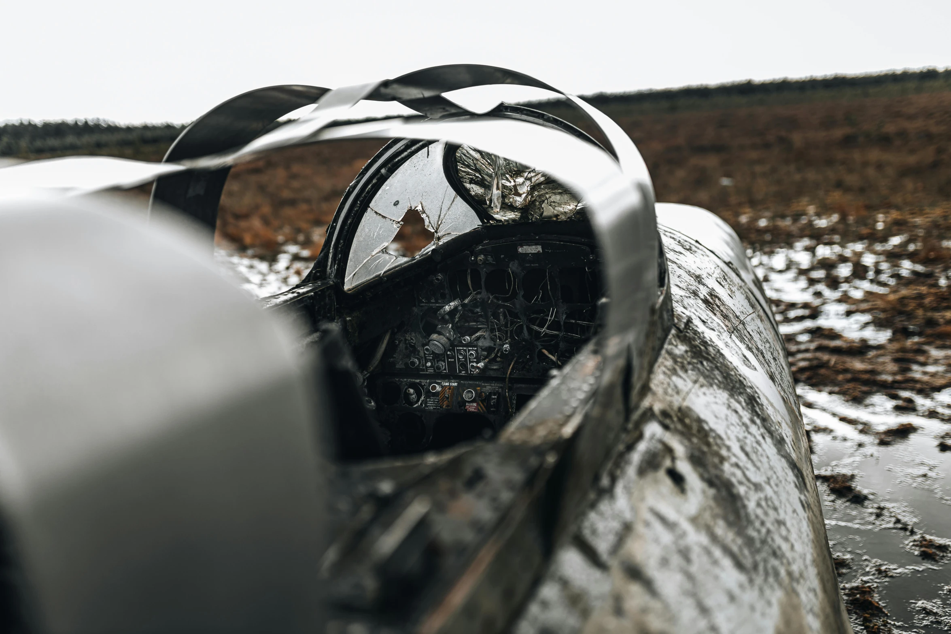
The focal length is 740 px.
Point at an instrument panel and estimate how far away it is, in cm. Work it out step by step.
Pixel: (485, 340)
Opposite edges: (384, 428), (591, 243)
Apparent size = sqrt((591 - 384)^2 + (428 - 243)^2) = 278 px
Real size ≈ 72.5 cm
Distance = focal length * real size / apparent size = 740 * 72.5 / 278 = 193.0 cm
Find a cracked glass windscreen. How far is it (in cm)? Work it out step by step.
Pixel: (448, 208)
Opposite edges: (355, 237), (550, 178)
Apparent size = sqrt((550 - 355)^2 + (237 - 178)^2) = 204 px
Real size ≈ 55.6 cm
Distance = focal length * real size / apparent size = 740 * 55.6 / 204 = 201.7 cm
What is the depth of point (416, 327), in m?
1.967
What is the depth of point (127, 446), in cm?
67.1
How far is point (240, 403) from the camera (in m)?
0.705
